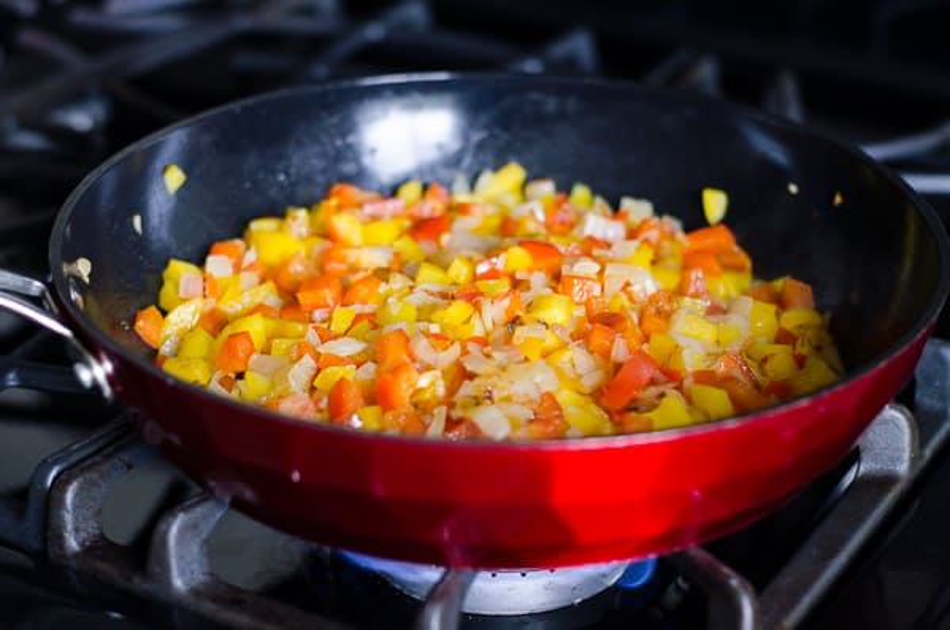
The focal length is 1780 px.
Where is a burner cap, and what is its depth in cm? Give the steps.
Position in the image: (511, 583)
Endpoints: (343, 554), (641, 583)
Apparent size = √((641 - 343)² + (583 - 554)²) = 299 px
Actual size ≈ 9.4 cm
Depth = focal length × actual size / apparent size = 1780 × 9.4 / 299 = 56.0 cm
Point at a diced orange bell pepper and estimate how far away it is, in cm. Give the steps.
Position in the image: (628, 380)
Endpoints: (605, 407), (651, 357)
Apparent size = √((651 - 605)² + (407 - 357)²) = 68 px
Actual size ≈ 2.1 cm
Depth = focal length × actual size / apparent size = 1780 × 2.1 / 68 = 55.0 cm
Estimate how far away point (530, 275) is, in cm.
63.3
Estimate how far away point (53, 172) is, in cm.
77.6
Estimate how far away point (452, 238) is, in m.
0.677
